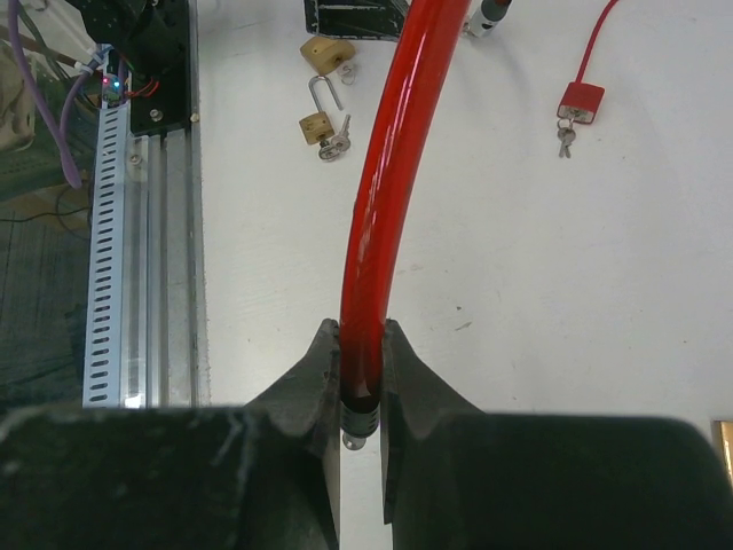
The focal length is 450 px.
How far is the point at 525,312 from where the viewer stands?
1.242ft

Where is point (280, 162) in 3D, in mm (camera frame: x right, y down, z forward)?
(-92, -120, 462)

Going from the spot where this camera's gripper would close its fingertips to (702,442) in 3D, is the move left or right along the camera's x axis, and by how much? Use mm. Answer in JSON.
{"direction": "right", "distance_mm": 27}

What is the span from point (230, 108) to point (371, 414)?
45.9cm

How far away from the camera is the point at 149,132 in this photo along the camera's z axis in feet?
1.639

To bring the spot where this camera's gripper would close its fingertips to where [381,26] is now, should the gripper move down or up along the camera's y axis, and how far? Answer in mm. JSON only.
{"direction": "up", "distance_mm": 200}

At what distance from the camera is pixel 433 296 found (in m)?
0.395

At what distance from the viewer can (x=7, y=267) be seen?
1.474m

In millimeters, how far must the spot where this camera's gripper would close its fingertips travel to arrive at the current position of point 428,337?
243

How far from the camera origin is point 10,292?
1440mm

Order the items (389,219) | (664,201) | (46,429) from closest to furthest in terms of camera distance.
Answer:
(46,429) < (389,219) < (664,201)

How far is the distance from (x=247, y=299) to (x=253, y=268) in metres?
0.031

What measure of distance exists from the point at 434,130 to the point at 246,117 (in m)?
0.206

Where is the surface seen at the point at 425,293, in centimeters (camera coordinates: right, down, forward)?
(5.1, 1.4, 39.7)

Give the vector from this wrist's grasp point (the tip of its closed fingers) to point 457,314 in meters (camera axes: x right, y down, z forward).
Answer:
(0.079, 0.014, 0.237)

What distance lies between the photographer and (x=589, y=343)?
0.363 m

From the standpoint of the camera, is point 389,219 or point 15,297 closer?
point 389,219

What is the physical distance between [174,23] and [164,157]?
18.3cm

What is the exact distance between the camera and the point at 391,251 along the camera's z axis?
107mm

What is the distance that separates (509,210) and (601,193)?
84mm

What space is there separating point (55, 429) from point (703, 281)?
0.447 metres

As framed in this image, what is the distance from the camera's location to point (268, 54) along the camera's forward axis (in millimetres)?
510

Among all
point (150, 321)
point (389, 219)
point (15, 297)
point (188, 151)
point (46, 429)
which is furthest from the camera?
point (15, 297)

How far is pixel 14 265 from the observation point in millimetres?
1472

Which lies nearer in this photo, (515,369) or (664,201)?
(515,369)

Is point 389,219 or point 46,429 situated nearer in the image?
point 46,429

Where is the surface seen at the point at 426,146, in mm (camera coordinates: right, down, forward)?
(58, -131, 442)
